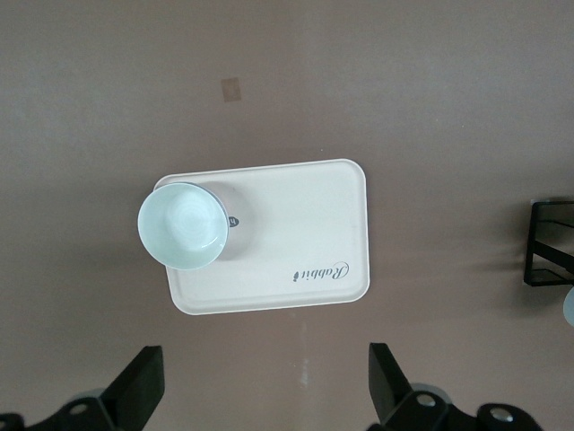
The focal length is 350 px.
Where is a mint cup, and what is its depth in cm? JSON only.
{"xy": [182, 219], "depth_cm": 49.4}
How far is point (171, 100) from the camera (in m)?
0.477
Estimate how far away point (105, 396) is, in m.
0.115
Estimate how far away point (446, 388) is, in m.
0.586
